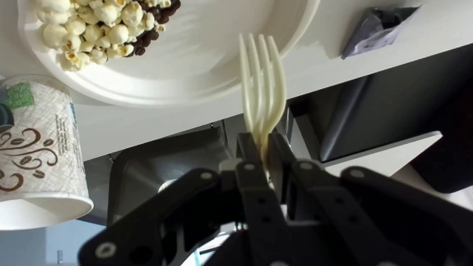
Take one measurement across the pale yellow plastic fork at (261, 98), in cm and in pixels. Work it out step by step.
Actual size ≈ 2.4 cm
Edge pixels: (242, 100), (285, 97)
Size in pixels = √((285 - 242)² + (100 - 97)²) = 43 px
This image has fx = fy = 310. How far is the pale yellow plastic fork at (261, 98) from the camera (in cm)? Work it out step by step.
Depth = focal length × actual size / size in pixels = 310 × 2.4 / 43 = 17.3 cm
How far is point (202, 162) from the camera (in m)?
1.423
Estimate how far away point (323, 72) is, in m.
0.380
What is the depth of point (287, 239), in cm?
7.8
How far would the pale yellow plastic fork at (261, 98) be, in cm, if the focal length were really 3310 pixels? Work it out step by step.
Depth = focal length × actual size / size in pixels = 3310 × 2.4 / 43 = 184.7 cm
